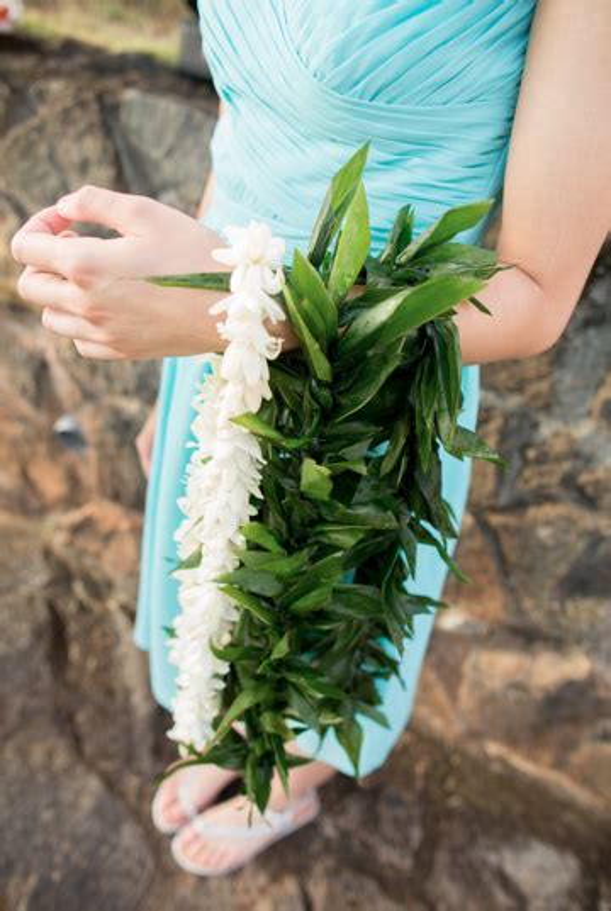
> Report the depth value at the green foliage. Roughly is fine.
100 centimeters.
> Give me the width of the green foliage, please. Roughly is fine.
19 centimeters.
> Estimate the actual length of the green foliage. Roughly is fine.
53 centimeters.
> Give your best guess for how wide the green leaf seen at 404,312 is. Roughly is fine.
3 centimeters.
